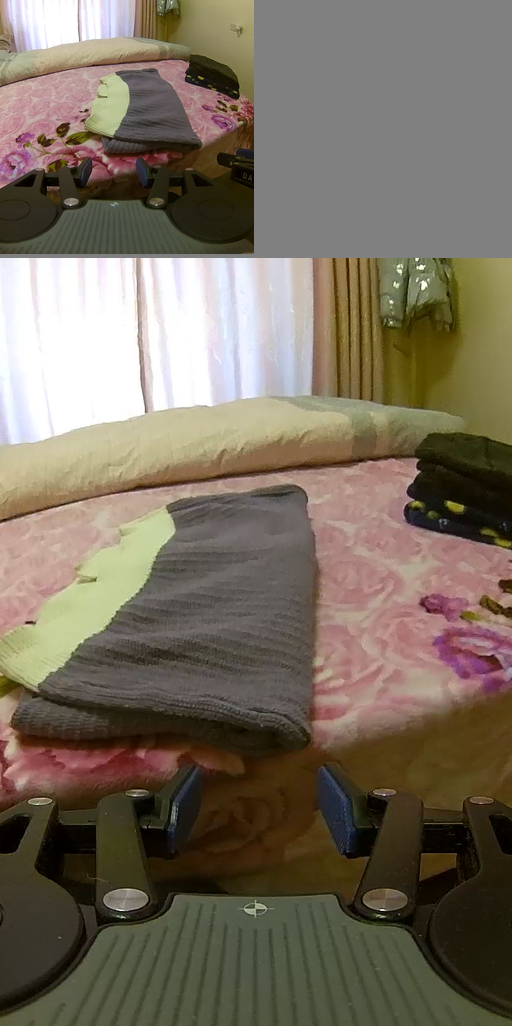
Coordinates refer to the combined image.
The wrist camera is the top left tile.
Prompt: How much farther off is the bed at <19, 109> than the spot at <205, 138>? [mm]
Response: 79

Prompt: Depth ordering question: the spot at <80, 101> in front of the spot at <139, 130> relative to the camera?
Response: No.

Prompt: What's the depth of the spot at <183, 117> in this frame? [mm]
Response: 372

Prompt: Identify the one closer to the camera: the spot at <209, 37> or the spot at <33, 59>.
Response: spot at <33, 59>

